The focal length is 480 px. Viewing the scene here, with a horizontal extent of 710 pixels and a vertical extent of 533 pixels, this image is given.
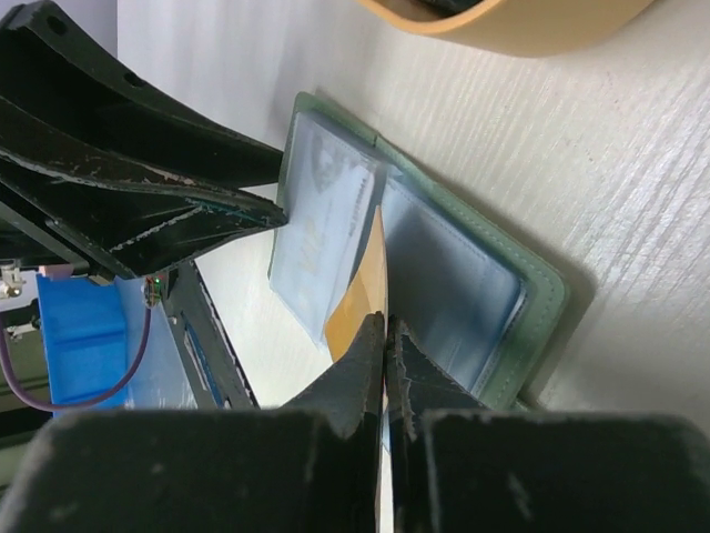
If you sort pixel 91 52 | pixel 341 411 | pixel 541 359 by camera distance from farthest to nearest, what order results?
pixel 91 52
pixel 541 359
pixel 341 411

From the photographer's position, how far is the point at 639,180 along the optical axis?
0.341ft

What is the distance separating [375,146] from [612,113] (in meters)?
0.096

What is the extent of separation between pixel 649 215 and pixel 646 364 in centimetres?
3.4

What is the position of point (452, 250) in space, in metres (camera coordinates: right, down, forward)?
(0.031, -0.005, 0.149)

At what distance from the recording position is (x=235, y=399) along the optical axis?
36.7cm

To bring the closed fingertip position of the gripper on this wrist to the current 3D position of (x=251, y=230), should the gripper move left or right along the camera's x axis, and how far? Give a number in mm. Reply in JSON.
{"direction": "left", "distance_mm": 58}

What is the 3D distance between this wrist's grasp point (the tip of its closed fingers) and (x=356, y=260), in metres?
0.045

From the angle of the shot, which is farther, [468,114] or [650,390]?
[468,114]

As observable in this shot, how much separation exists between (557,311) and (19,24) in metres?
0.224

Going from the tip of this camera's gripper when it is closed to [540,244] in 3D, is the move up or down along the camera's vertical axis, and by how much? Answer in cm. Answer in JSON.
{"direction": "up", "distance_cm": 2.3}

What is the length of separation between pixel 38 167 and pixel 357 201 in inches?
4.58

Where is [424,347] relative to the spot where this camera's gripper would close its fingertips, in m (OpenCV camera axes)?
(0.014, 0.010, 0.013)

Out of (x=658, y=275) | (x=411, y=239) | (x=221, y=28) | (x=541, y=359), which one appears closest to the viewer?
(x=658, y=275)

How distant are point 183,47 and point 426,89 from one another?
0.321 meters

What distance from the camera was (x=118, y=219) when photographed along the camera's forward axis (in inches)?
8.85

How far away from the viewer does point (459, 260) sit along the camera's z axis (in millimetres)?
146

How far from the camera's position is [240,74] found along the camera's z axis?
305mm

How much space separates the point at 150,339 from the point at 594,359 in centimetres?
61.9

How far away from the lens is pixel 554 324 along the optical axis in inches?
4.94

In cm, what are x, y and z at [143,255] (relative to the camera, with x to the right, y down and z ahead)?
(-10.1, -0.5, 23.8)

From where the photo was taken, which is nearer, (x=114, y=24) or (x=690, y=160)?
(x=690, y=160)

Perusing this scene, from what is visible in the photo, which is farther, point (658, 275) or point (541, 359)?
point (541, 359)

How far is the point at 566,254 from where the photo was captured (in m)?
0.121

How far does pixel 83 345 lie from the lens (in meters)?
0.792

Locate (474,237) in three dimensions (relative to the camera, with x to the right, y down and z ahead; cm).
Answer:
(3.6, -0.9, 14.0)

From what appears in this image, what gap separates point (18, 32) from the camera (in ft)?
0.647
